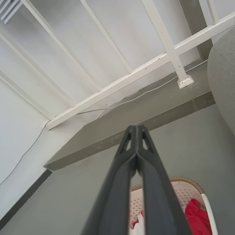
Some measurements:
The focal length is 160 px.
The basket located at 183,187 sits 402 mm from the camera.
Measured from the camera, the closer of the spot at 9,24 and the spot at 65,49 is the spot at 65,49.
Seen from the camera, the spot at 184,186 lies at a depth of 394 mm.
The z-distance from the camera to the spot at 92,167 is 886 mm.
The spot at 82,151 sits 959 mm from the camera.
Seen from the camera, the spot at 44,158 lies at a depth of 1087 mm.
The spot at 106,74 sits 1060 mm from the camera.
